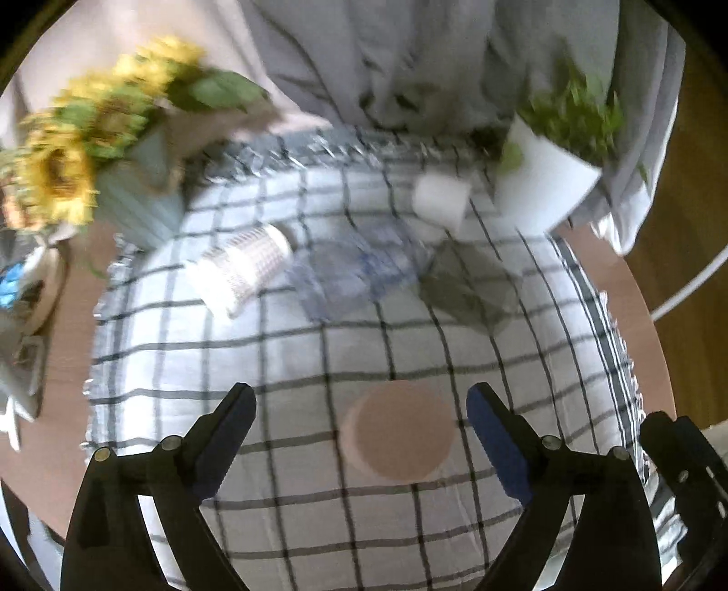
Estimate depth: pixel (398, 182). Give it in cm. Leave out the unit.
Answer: 37.6
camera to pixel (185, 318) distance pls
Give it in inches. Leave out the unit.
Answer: 10.3
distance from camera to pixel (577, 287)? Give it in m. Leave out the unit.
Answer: 0.310
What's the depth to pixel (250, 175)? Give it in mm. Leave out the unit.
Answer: 369
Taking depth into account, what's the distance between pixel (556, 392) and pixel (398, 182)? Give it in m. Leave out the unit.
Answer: 0.346
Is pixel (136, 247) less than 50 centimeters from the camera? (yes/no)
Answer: yes
